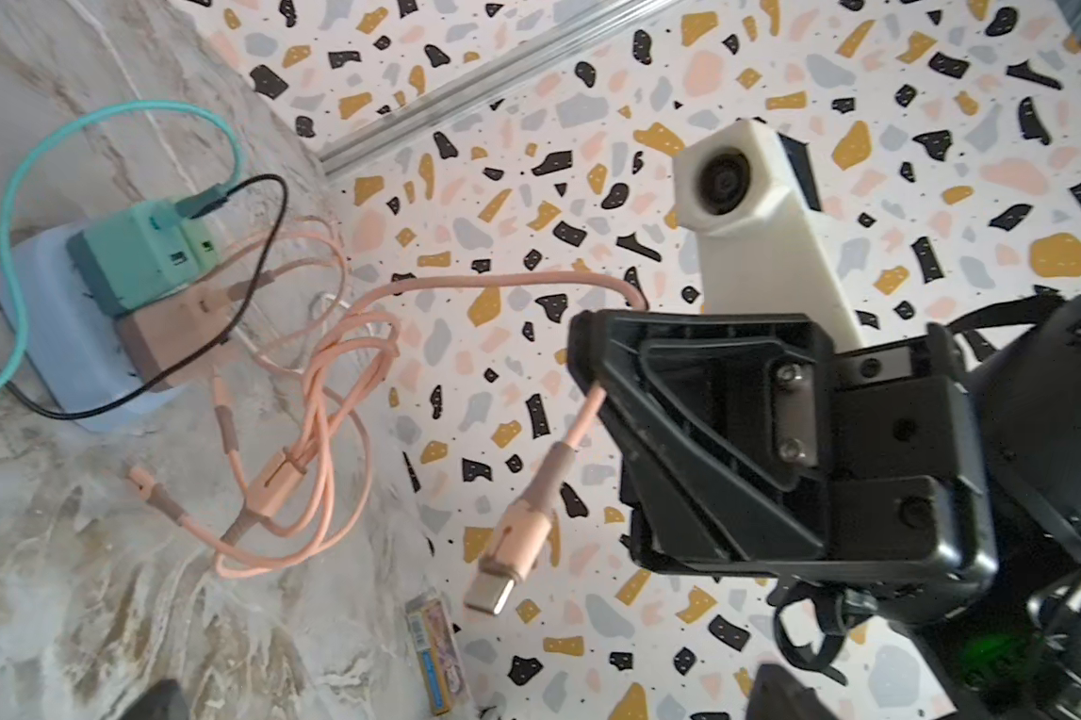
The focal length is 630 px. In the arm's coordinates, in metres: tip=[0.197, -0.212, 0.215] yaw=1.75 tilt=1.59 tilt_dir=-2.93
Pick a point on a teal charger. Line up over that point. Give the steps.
Teal charger: pixel (140, 255)
Spot straight below the gripper: below the image
Gap right in the image: about -0.059 m
Gap up in the image: about 0.226 m
Image right, in the arm's axes = (cos(yaw), sin(yaw)) = (cos(1.75), sin(1.75)) = (-0.178, 0.984)
Image up, in the arm's axes = (-sin(yaw), cos(yaw)) = (-0.984, -0.178)
Move = gap right * image right + gap up * image up = -0.059 * (-0.178, 0.984) + 0.226 * (-0.984, -0.178) = (-0.212, -0.098) m
Target = tip + move = (0.197, -0.212) + (-0.212, -0.098) = (-0.015, -0.310) m
Distance to move = sqrt((-0.212)^2 + (-0.098)^2) = 0.234 m
Already lined up (within 0.02 m)? 0.234 >= 0.02, so no
